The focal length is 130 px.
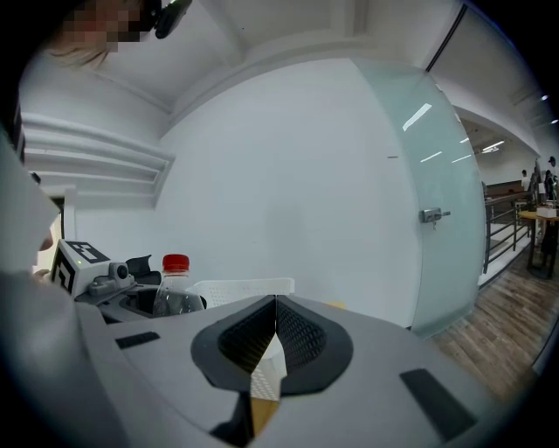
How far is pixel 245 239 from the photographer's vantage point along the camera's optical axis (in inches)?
37.59

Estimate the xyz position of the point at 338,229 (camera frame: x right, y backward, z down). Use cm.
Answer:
(37.9, -78.5, 0.1)

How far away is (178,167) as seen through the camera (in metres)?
1.096

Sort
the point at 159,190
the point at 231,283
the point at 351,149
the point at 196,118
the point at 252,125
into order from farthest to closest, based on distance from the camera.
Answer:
the point at 159,190 → the point at 196,118 → the point at 252,125 → the point at 351,149 → the point at 231,283

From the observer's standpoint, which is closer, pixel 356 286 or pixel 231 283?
pixel 231 283

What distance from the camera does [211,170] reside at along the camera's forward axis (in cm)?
98.7

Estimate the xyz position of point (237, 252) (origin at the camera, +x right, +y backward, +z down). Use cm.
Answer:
(-31.5, -98.6, 17.7)

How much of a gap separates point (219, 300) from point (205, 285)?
0.076m

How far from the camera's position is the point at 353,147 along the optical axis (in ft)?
2.324

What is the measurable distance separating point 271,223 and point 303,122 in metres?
0.751

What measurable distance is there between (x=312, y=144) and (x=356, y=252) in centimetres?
76.0

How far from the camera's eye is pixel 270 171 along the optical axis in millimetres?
864

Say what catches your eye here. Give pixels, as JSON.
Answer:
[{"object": "bottle", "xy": [175, 288]}]

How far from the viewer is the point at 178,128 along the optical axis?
1.079 meters

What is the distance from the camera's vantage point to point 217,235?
3.356 ft

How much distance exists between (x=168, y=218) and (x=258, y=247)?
1.108 meters

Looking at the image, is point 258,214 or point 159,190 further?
point 159,190

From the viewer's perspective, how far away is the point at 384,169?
66.8 cm
